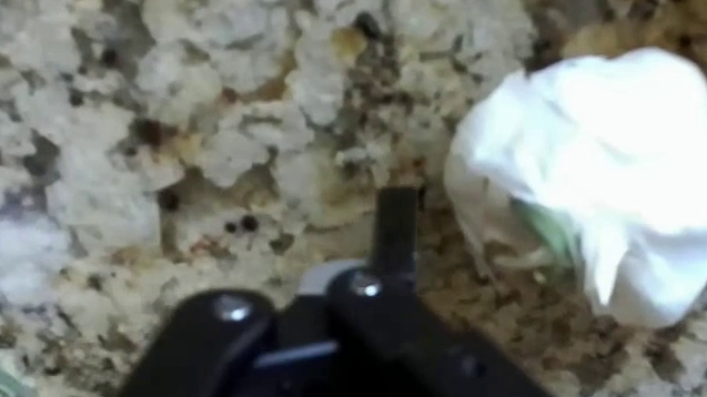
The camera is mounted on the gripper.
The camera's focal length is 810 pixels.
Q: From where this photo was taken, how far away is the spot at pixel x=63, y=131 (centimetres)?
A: 16.9
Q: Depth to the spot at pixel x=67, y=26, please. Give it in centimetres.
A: 15.9
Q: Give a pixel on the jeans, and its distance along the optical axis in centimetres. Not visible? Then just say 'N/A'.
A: N/A
